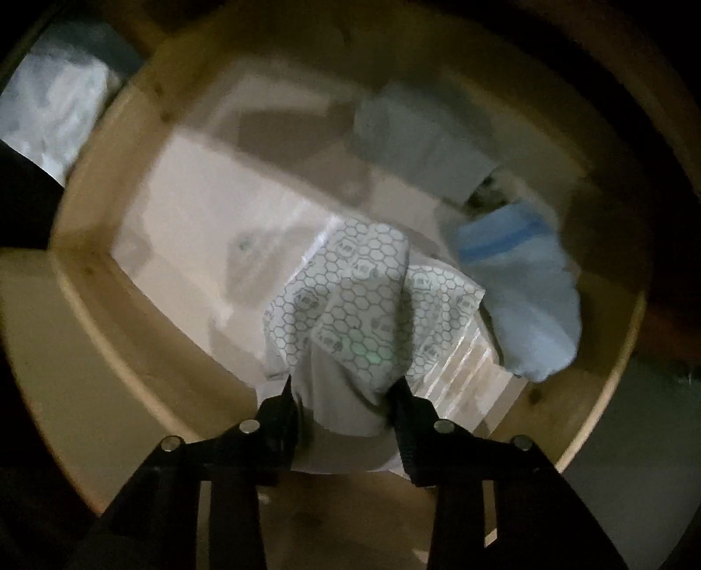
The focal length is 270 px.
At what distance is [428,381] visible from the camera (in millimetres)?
149

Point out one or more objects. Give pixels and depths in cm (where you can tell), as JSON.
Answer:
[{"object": "pale folded garment", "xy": [421, 136], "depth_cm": 14.6}, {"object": "open wooden drawer", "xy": [132, 303]}, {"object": "darker band", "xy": [526, 298]}]

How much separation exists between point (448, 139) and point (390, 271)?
110mm

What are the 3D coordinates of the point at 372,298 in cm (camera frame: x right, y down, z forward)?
(1.1, -0.1, 10.8)

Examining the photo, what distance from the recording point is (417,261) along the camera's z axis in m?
0.135

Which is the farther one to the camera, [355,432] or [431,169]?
[431,169]

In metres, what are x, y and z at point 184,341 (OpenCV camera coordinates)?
(-0.110, 0.027, 0.158)

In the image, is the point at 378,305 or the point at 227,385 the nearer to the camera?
the point at 378,305

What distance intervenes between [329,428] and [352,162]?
0.479ft

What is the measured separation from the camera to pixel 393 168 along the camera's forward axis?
0.489 ft

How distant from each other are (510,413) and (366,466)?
0.107 metres

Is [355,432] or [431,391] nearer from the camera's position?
[355,432]

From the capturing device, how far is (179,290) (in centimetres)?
16.3

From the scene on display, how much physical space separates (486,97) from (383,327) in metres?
0.189

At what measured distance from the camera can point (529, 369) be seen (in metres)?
0.132

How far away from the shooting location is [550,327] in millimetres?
117

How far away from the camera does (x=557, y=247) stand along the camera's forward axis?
0.106 metres

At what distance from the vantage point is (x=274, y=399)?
9.3 centimetres
